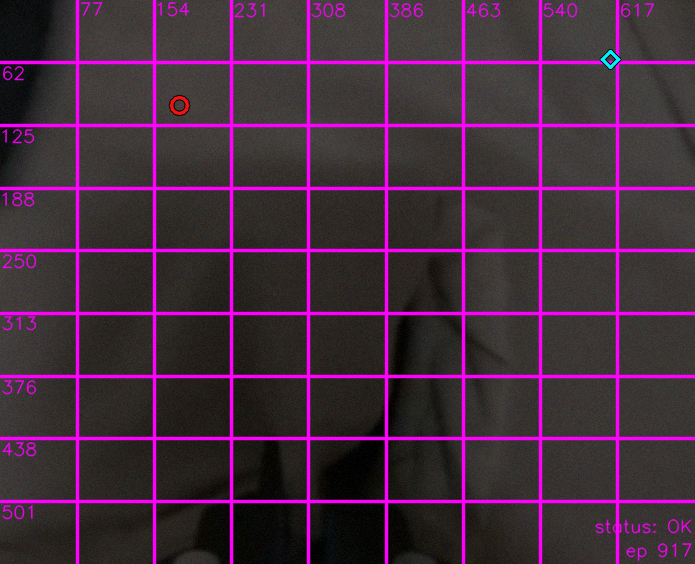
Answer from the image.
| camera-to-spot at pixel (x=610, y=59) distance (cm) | 12.6 |
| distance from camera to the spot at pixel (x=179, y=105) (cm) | 14.1 |
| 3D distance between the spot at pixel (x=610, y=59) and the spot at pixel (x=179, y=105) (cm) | 11.0 |
